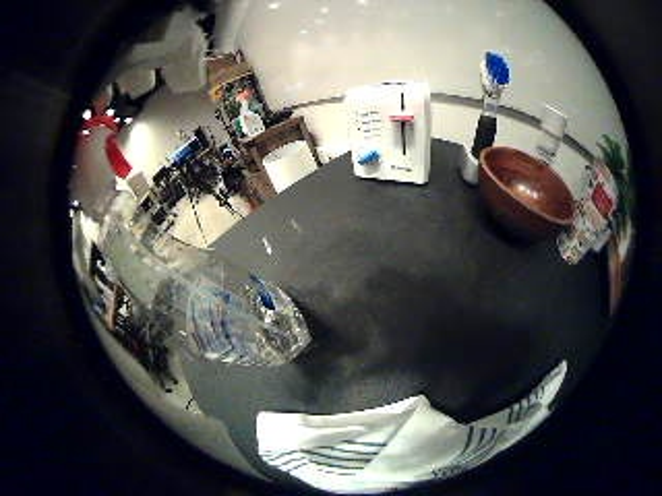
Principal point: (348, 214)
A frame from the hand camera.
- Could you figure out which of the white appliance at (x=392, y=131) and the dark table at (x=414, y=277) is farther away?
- the white appliance
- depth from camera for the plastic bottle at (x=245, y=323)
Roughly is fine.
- 7 centimeters
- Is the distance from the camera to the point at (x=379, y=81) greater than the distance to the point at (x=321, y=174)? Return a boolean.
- true
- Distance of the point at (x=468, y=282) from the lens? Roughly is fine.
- 15 centimeters
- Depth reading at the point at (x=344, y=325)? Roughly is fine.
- 15 centimeters
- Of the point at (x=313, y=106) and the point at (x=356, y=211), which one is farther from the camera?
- the point at (x=313, y=106)
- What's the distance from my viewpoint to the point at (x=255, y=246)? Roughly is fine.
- 25 centimeters
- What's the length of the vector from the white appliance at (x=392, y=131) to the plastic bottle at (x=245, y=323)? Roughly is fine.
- 30 centimeters
